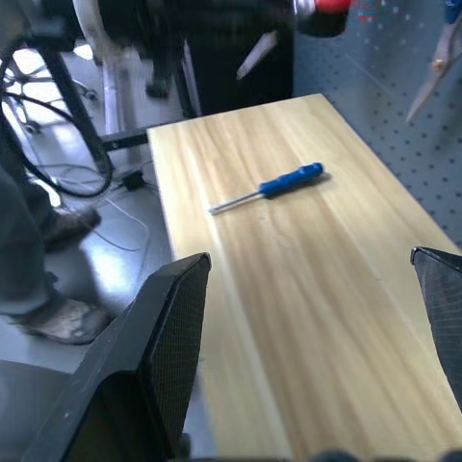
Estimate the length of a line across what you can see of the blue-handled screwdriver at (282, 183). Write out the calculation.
True size ≈ 15.1 cm
Edges: (210, 213), (322, 167)
Size in pixels = √((322 - 210)² + (213 - 167)²) = 121 px
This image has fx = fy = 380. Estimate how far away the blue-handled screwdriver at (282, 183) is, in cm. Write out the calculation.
Distance = focal length × true size / size in pixels = 380 × 15.1 / 121 = 47.4 cm
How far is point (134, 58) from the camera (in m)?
0.223
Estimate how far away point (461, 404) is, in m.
0.078
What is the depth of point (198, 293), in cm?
9.5
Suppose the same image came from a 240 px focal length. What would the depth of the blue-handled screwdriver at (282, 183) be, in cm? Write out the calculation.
Distance = focal length × true size / size in pixels = 240 × 15.1 / 121 = 30.0 cm
